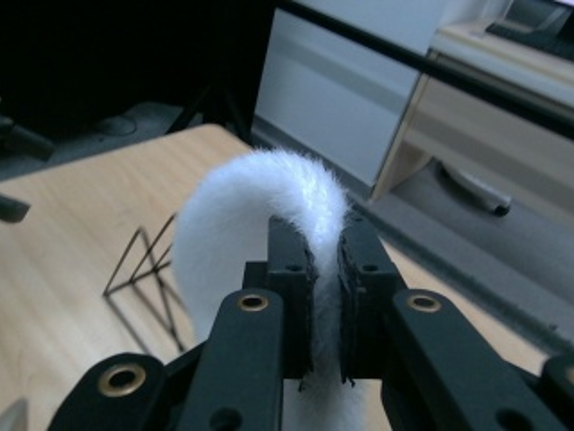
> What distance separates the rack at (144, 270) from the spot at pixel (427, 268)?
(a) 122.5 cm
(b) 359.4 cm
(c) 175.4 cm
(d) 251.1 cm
a
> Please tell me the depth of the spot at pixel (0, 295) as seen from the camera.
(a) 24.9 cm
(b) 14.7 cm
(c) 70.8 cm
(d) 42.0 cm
d
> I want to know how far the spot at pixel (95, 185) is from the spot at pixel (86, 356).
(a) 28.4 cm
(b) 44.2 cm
a
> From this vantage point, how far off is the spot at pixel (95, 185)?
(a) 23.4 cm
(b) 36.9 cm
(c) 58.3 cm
c
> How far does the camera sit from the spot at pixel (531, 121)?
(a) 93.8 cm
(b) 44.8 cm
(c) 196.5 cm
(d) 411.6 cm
a
